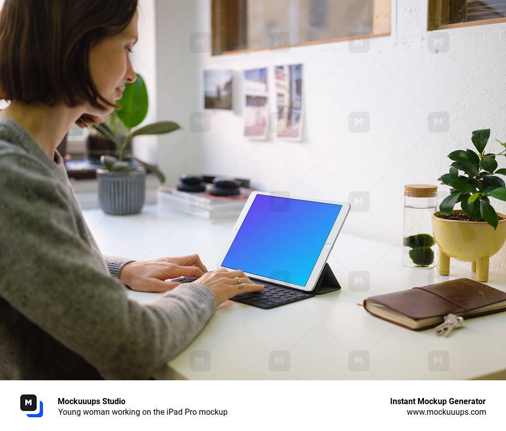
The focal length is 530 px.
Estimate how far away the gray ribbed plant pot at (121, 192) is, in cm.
169.2
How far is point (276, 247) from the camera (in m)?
1.023
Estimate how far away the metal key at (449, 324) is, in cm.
78.2
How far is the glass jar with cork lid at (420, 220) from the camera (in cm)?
115.1
